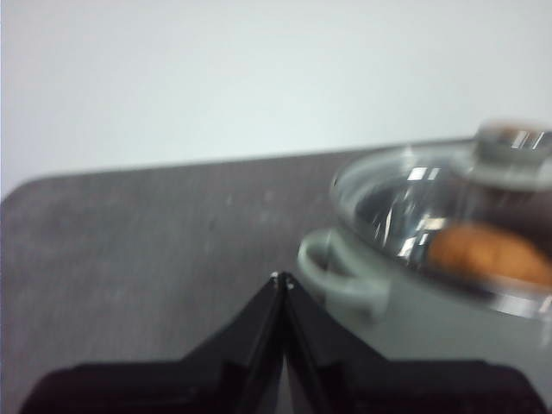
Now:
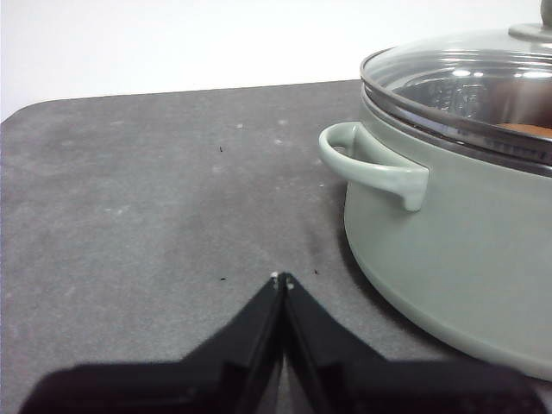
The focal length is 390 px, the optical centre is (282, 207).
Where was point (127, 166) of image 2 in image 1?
[123, 245]
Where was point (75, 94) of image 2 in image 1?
[73, 168]
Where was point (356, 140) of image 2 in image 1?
[330, 250]
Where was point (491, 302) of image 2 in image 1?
hidden
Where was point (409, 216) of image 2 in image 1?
[374, 324]
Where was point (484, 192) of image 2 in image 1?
[431, 309]
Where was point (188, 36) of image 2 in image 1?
[181, 115]
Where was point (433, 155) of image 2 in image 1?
[391, 274]
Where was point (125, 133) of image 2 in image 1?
[121, 209]
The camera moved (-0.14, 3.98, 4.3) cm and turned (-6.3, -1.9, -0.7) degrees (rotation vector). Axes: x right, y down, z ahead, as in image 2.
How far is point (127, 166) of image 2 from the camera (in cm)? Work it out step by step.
In image 1: (123, 245)
Lens distortion: small
Corrected for the turn = (123, 245) rotated by (6.3, 1.9, 0.7) degrees = (138, 200)
Disparity in y = 200 - 166 = 34 px
Pixels from centre = 200 - 207 = -7 px
Depth = (focal length * move down - pixels from centre * move ahead) / disparity = (390 * 3.98 - (-7) * 4.3) / 34 = (1552.2 - (-30.1)) / 34 = 1582.3 / 34 = 46.5 cm
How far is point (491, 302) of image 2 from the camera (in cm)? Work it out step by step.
In image 1: hidden, so can't triangulate
Estimated depth: about 19.4 cm
